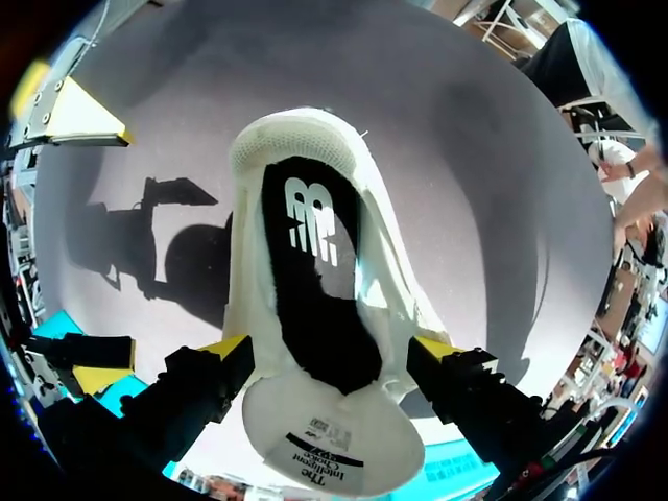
Let me check the distance from pixel <383, 69> to pixel <170, 169>. In inches, please. Roughly is fine.
=> roughly 9in
Which one is closer up, the black insole seen at <313, 304> or pixel <193, 243>?
=> the black insole seen at <313, 304>
Distance from camera to pixel <170, 169>: does it exceed 3in?
=> yes
Which would the camera see as farther away: pixel <219, 144> or pixel <521, 261>?
=> pixel <521, 261>
Tell me the distance between the camera and pixel <425, 244>. In inches, please. Roughly is fine.
=> roughly 7in
What's the camera depth reading for pixel <383, 69>? In inches, please. Roughly is fine.
=> roughly 6in
Kindly provide the distance between the black insole seen at <313, 304> and pixel <521, 261>. In inches, please. Roughly is fine.
=> roughly 10in
Let me know the depth of pixel <321, 275>. In inches, please. Roughly is fine.
=> roughly 6in
